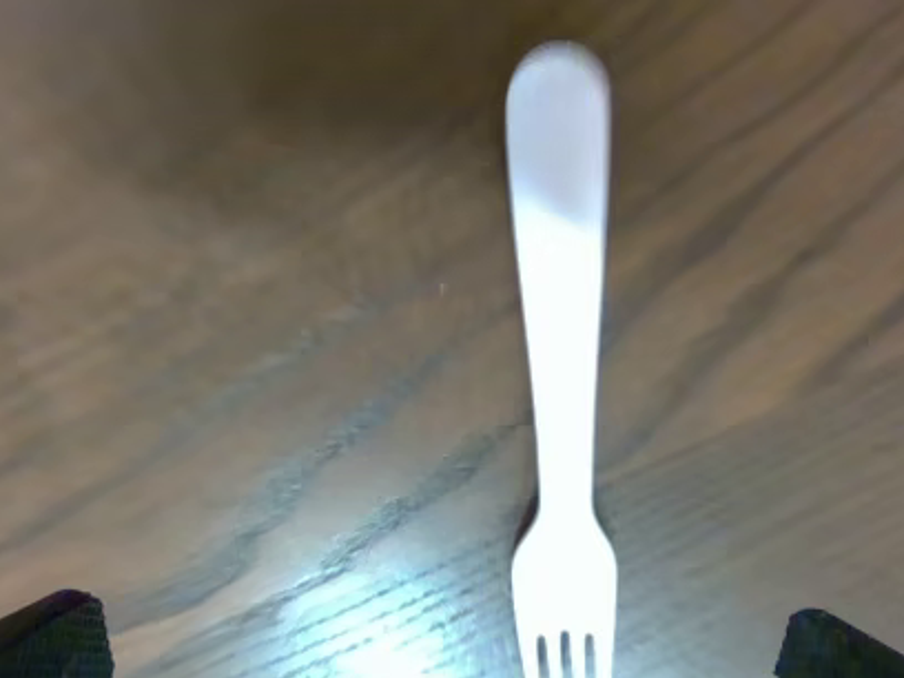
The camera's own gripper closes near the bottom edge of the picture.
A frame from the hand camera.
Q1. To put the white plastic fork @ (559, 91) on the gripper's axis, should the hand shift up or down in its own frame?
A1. up

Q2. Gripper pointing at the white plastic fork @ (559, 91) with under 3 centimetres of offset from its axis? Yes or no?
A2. No.

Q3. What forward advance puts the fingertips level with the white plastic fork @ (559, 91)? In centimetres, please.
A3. 10

